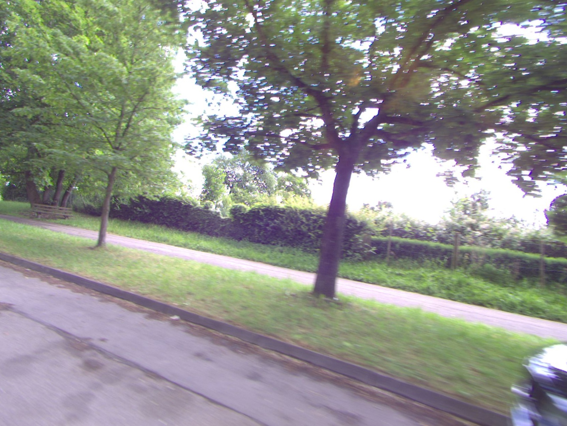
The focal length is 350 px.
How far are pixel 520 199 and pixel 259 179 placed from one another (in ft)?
108

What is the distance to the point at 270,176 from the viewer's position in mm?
38603

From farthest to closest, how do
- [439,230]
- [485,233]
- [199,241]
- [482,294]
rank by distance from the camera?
[199,241], [439,230], [485,233], [482,294]

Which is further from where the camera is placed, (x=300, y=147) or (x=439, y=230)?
(x=439, y=230)

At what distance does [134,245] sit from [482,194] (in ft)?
49.4

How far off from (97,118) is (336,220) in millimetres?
6806

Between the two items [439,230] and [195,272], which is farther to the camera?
[439,230]

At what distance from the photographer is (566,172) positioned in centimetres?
620

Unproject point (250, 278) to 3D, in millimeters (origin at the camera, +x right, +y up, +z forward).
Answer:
(-763, -1430, 7900)

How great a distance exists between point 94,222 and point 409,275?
19.5m

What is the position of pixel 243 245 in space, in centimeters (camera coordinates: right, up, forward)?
(-190, -149, 1647)

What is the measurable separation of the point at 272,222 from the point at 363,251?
179 inches

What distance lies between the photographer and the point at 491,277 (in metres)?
11.5

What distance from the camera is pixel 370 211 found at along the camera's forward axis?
16.6 m

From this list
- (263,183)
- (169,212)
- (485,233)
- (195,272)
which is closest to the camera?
(195,272)

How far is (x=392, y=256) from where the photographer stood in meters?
13.7

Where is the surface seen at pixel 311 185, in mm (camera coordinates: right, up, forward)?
(670, 642, 8422)

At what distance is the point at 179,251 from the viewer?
45.9ft

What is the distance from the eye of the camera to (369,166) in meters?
7.52

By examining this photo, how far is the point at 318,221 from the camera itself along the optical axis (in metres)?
15.0

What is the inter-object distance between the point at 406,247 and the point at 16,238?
41.1 feet

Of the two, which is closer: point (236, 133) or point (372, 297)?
point (236, 133)

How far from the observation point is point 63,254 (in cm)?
790
